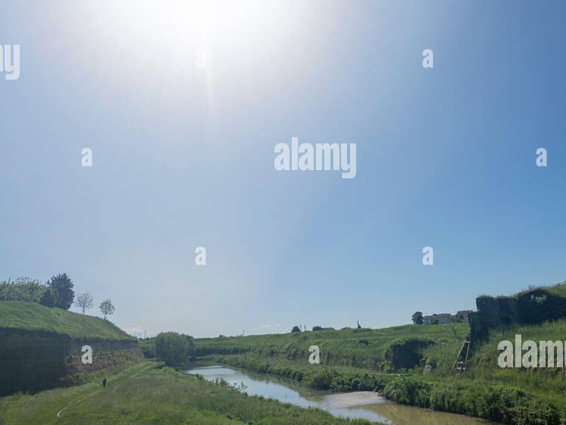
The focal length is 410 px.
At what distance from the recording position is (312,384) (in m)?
56.1

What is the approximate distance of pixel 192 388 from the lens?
46699 millimetres

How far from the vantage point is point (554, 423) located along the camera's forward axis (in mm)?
25284

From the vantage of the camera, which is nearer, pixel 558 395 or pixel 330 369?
pixel 558 395

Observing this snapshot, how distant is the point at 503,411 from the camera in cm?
2924

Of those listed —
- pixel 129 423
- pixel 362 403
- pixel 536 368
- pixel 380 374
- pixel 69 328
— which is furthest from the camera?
pixel 69 328

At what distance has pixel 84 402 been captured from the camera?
1479 inches

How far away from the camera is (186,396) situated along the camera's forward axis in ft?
133

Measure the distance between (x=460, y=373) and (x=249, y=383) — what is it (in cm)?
3280

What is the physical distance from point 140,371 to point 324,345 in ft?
106

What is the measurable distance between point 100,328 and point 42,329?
110ft

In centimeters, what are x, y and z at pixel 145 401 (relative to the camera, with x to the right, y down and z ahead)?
(-1168, 1639, 3761)

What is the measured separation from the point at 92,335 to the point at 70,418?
43.0 m

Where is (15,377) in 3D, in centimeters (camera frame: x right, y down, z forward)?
(-2650, 1637, 4424)

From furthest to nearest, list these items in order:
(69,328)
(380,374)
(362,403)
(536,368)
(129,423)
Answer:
(69,328) → (380,374) → (362,403) → (536,368) → (129,423)

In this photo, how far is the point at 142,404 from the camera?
119ft

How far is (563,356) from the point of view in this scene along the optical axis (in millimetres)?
32147

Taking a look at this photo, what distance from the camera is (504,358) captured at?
128ft

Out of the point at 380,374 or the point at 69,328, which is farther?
the point at 69,328

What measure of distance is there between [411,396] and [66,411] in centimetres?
2952

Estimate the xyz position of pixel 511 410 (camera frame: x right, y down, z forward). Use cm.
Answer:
(1656, 1414, 2858)

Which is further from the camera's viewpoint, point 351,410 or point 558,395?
point 351,410

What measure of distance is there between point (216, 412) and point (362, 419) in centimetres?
1189
